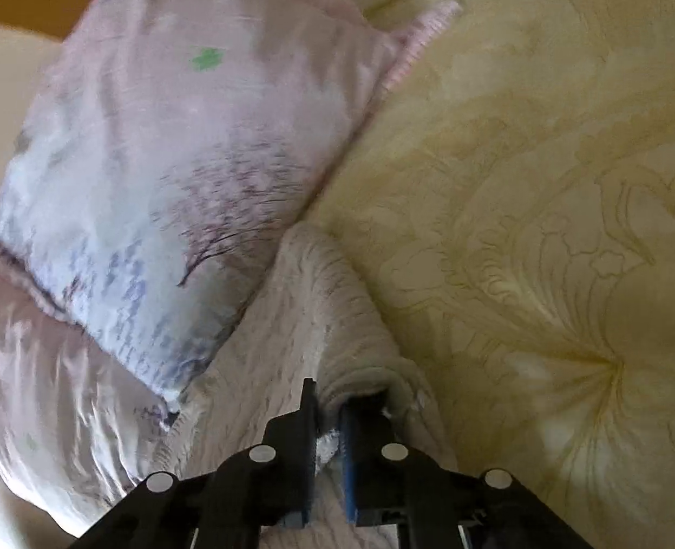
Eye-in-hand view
the spot at column 269, row 54 or the yellow quilted bedspread at pixel column 572, row 212 in front	The yellow quilted bedspread at pixel column 572, row 212.
the spot at column 232, row 90 depth value	20.5 centimetres.
depth of the spot at column 412, row 76	23.0 centimetres.
Euclidean the spot at column 178, row 133–the yellow quilted bedspread at pixel column 572, row 212	24.5 centimetres.
